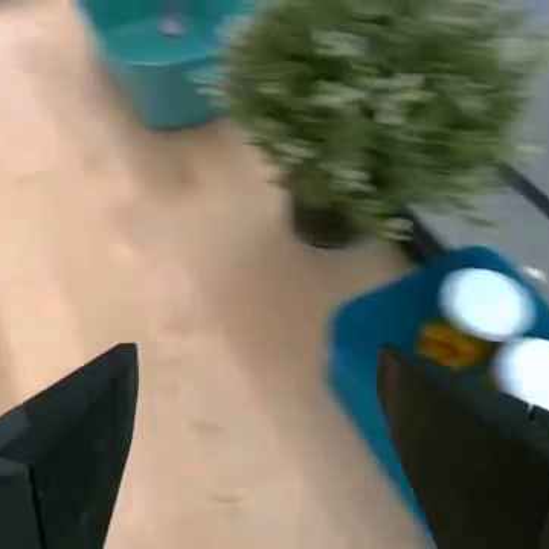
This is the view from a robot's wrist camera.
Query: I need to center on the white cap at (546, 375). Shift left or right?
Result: Right.
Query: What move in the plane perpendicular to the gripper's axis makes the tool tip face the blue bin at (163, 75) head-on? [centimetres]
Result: 4.7 cm to the left and 6.8 cm up.
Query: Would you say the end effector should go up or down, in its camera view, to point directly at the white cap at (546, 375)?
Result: Down.
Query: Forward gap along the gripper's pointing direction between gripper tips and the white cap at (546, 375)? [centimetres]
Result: ~12.9 cm.
